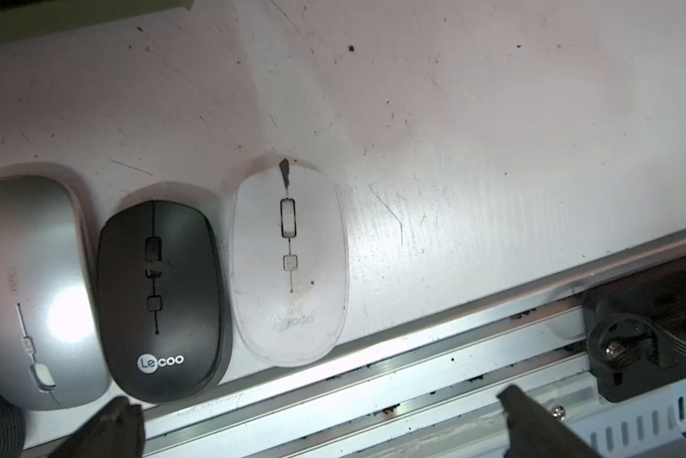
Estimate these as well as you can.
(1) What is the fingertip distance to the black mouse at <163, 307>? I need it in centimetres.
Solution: From the fingertips, the distance to the black mouse at <163, 307> comes to 10.7 cm.
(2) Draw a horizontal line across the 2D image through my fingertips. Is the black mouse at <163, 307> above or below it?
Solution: In the 2D image, the black mouse at <163, 307> is above the fingertips.
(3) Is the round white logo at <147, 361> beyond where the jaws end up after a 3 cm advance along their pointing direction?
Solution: yes
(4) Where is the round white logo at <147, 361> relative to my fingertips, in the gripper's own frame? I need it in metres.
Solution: Measured from the fingertips in the gripper frame, the round white logo at <147, 361> lies 0.078 m left, 0.053 m down and 0.065 m forward.
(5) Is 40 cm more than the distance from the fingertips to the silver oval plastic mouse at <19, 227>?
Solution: yes
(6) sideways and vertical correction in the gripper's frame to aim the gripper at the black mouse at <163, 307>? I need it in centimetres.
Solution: The alignment correction needed for the black mouse at <163, 307> in the gripper's frame is 7.1 cm left and 3.1 cm down.
